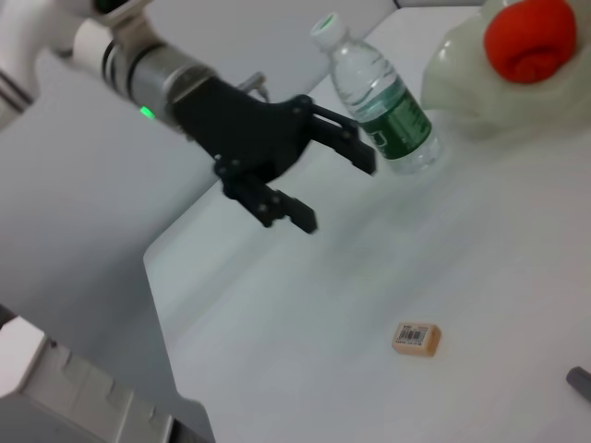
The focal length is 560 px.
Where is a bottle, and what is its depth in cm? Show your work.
Pixel: (377, 93)
Endpoints: (323, 19), (423, 166)
Size in the image = √((423 − 323)² + (166 − 19)²) = 178 px
True size ≈ 17.8 cm
Distance = focal length × true size ÷ size in the image = 560 × 17.8 ÷ 178 = 56.0 cm
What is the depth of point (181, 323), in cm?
68.7
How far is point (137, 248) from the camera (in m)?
0.948
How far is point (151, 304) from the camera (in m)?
0.995
